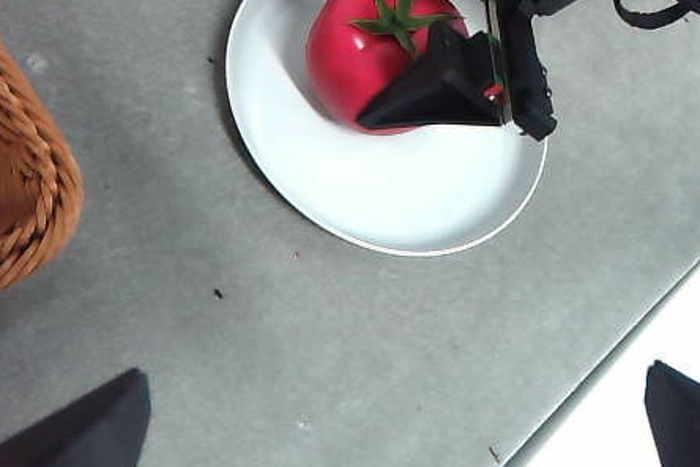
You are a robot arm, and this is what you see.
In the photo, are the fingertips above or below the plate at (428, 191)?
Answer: Below.
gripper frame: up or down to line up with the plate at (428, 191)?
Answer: Down.
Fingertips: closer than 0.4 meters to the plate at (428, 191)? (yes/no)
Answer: Yes.
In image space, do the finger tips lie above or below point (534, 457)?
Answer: Above.
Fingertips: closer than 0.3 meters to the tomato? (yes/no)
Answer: Yes.
